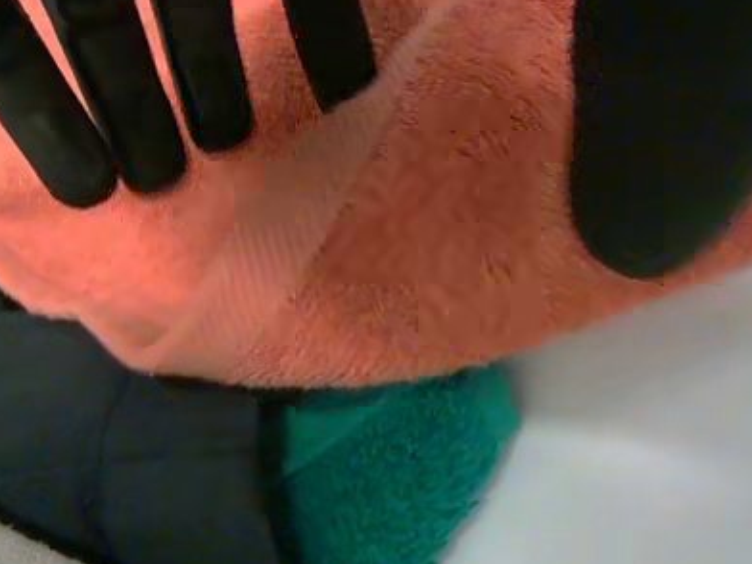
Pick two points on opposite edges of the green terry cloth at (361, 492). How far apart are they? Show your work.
Physical size: about 4.0 cm
Endpoints: (281, 443), (448, 545)
Size in pixels = sqrt((448 - 281)^2 + (545 - 443)^2) = 196 px
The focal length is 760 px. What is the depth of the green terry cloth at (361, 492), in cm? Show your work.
Distance from the camera = focal length * physical size / size in pixels = 760 * 4.0 / 196 = 15.5 cm
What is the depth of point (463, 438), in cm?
14.0
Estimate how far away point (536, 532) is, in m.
0.135
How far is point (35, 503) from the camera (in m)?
0.152
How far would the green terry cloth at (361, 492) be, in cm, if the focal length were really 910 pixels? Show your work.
Distance from the camera = focal length * physical size / size in pixels = 910 * 4.0 / 196 = 18.6 cm
